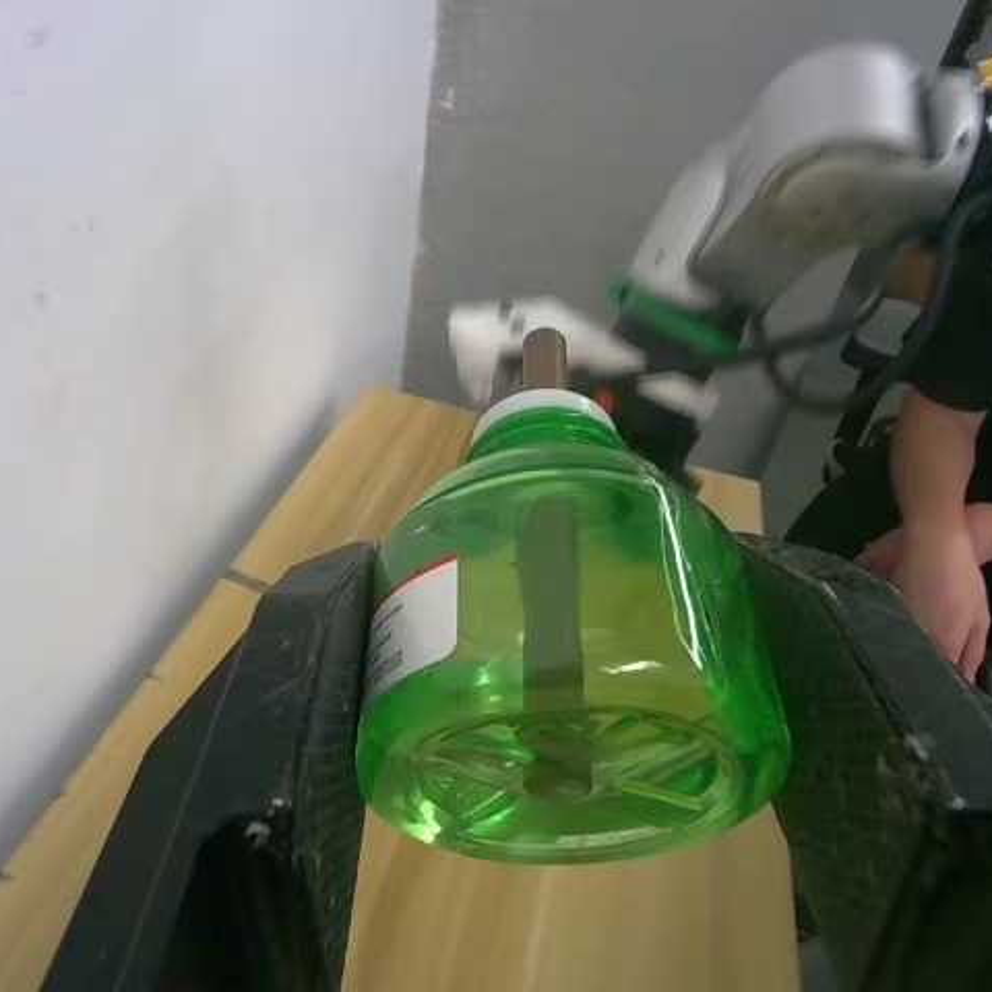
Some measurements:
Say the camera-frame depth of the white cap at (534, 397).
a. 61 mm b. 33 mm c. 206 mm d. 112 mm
d
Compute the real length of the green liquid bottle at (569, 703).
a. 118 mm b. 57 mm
b
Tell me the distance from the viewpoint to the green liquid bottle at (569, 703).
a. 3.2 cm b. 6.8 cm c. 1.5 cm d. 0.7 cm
b
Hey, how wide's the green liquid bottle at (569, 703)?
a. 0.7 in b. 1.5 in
b
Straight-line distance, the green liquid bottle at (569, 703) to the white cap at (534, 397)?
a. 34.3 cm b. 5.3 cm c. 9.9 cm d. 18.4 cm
b
